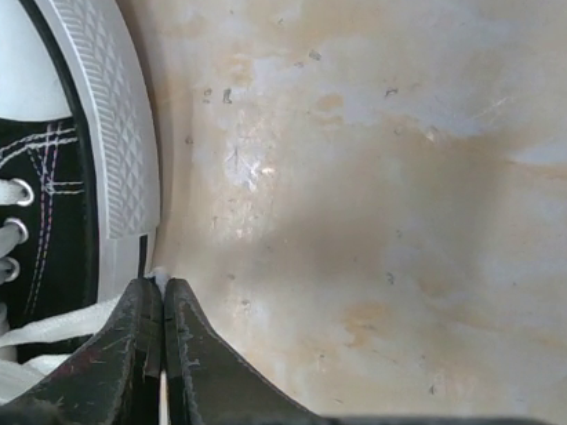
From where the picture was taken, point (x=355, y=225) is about 16.3 centimeters away.
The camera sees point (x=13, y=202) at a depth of 17.2 centimeters.
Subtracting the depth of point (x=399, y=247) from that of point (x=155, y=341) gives -5.7 centimeters.
